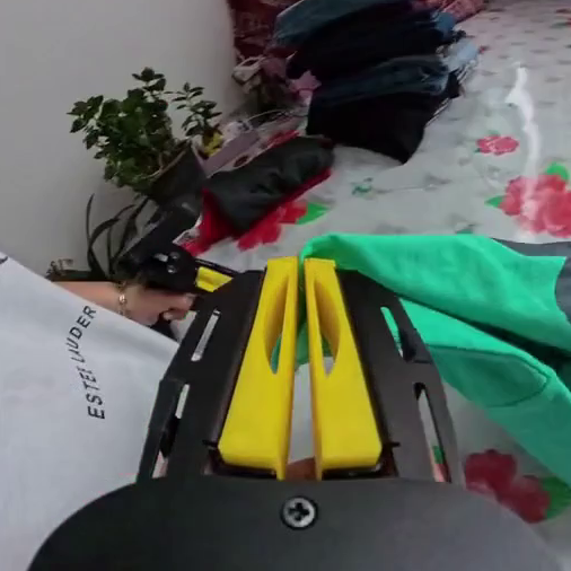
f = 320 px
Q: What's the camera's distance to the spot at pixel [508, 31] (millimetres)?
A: 716 millimetres.
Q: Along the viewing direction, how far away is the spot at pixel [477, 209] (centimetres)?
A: 41.6 centimetres.
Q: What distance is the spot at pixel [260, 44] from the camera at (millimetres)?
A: 1108 millimetres.
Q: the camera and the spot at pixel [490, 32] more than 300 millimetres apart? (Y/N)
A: Y.
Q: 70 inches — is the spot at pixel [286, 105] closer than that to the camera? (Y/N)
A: Y.
